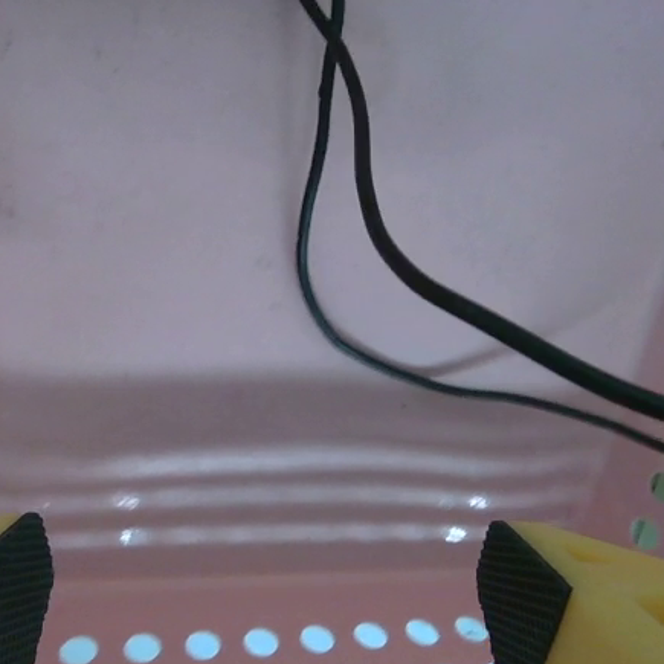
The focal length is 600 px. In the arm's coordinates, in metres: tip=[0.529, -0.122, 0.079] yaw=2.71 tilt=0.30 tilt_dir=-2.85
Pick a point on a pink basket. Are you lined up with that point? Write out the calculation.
Pink basket: at (40, 312)
Where the gripper would land: (216, 417)
Gap right in the image ≈ -0.038 m
Gap up in the image ≈ 0.029 m
Image right, in the arm's axes = (cos(yaw), sin(yaw)) = (cos(2.71), sin(2.71)) = (-0.908, 0.418)
Image up, in the arm's axes = (-sin(yaw), cos(yaw)) = (-0.418, -0.908)
Move = gap right · image right + gap up · image up = -0.038 · (-0.908, 0.418) + 0.029 · (-0.418, -0.908) = (0.022, -0.042) m
New position = tip + move = (0.529, -0.122) + (0.022, -0.042) = (0.551, -0.164) m
Length of the move = √(0.022² + (-0.042)²) = 0.047 m
Lined up (within 0.02 m)? 0.047 ≥ 0.02, so no
